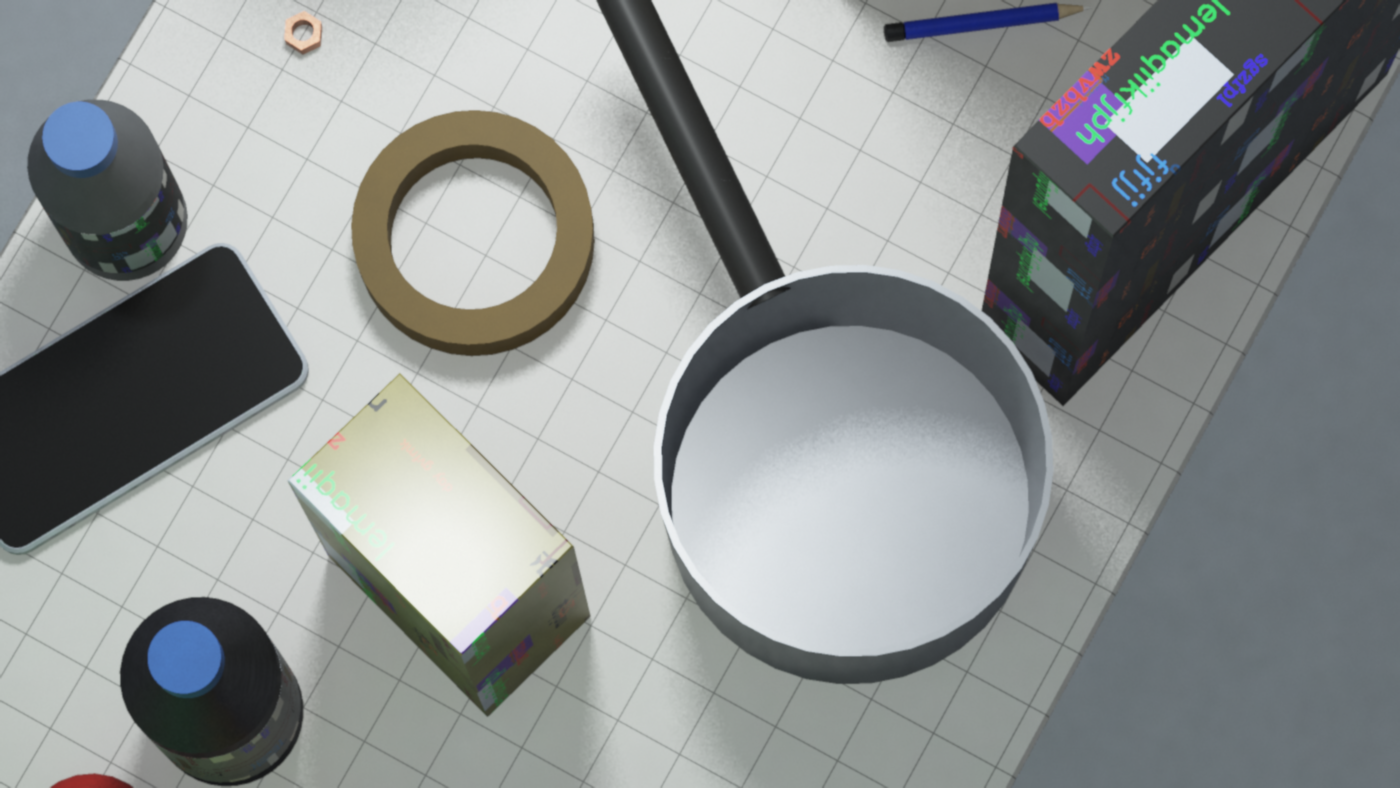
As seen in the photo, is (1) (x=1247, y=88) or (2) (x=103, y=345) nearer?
(1) (x=1247, y=88)

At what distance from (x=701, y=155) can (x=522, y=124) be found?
122 millimetres

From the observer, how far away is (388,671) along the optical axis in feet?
6.562

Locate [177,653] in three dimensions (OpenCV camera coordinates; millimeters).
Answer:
(-214, 106, 1847)

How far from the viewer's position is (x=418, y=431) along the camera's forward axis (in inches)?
72.63

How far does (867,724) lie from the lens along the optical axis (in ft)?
6.534

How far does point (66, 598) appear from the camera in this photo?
6.593 feet

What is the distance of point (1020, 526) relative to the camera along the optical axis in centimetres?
200.5

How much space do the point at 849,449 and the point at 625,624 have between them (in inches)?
4.99

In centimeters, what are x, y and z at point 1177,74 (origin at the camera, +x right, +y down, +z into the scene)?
(18.3, -12.3, 173.5)

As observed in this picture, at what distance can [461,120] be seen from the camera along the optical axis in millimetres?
2029

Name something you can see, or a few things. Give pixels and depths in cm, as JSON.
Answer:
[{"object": "pen", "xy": [979, 21], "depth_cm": 205.1}]

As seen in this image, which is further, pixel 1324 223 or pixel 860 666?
pixel 1324 223

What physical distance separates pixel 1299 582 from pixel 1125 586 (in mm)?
111

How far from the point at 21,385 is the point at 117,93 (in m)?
0.143

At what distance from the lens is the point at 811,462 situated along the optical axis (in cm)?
201.3

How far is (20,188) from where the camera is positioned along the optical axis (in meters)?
2.965

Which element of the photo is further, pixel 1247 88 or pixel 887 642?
pixel 887 642
